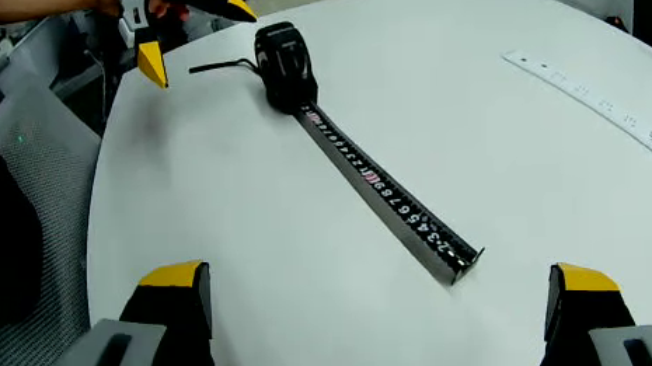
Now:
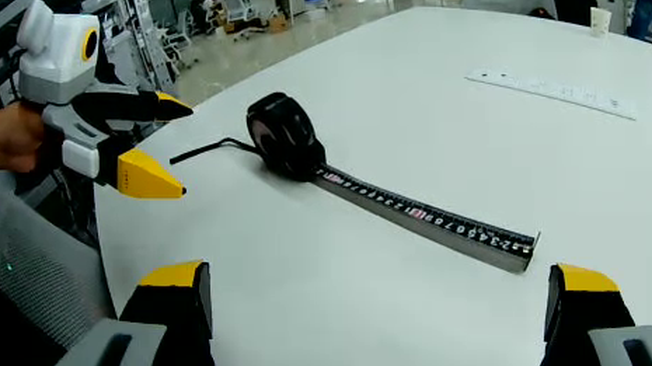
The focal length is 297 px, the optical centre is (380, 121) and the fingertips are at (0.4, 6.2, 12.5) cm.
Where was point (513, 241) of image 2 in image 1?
[452, 246]
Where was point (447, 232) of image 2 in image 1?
[390, 208]
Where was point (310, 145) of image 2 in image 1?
[304, 79]
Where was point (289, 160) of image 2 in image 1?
[278, 90]
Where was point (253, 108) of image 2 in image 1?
[259, 32]
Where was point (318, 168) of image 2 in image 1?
[306, 105]
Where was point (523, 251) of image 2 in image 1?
[458, 262]
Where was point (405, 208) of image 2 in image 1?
[363, 167]
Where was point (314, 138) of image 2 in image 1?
[310, 73]
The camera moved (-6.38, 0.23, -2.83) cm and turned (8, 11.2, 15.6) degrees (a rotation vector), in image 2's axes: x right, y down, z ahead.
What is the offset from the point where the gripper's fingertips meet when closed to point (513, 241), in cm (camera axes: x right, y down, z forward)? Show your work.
In image 1: (452, 246)
Lens distortion: too large to triangulate
Estimated depth ≈ 19.5 cm
Right of the camera ≈ 10.0 cm
Down from the camera ≈ 9.0 cm
From the fingertips = (right, down, depth) - fingertips = (10.0, 9.0, 19.5) - (0.4, 6.2, 12.5) = (9.6, 2.8, 7.0) cm
Would closing now pinch that exact spot? no
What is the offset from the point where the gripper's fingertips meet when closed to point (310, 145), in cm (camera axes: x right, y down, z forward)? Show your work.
In image 1: (304, 79)
Lens distortion: small
Corrected for the turn = (304, 79) rotated by (-8, -11.2, -15.6) degrees = (236, 151)
Parallax in x = 236 - 310 = -74 px
Pixels from centre = 236 - 380 = -144 px
Depth = (focal length · move right - pixels from centre · move ahead) / parallax = (297 · (-6.38) - (-144) · (-2.83)) / (-74) = (-1894.86 - 407.52) / (-74) = -2302.38 / (-74) = 31.1 cm
Right of the camera ≈ -7.5 cm
Down from the camera ≈ 2.5 cm
From the fingertips = (right, down, depth) - fingertips = (-7.5, 2.5, 31.1) - (0.4, 6.2, 12.5) = (-7.9, -3.7, 18.6) cm
Would closing now pinch that exact spot? no
